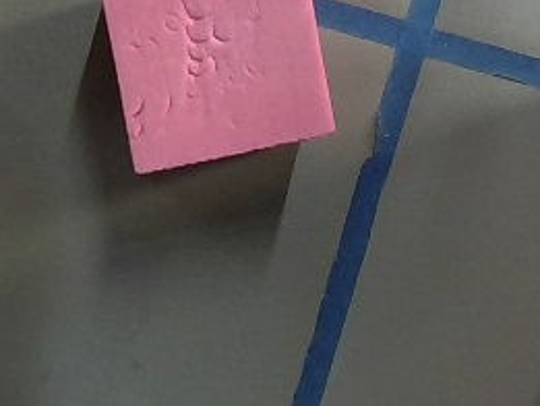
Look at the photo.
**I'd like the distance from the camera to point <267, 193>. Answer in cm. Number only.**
33.6

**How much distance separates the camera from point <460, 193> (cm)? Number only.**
34.5

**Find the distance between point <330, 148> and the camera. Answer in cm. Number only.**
33.8

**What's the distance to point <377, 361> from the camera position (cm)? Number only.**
34.3

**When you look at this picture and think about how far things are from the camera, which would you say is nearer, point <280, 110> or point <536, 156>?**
point <280, 110>

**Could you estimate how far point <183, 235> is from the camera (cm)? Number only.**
33.2

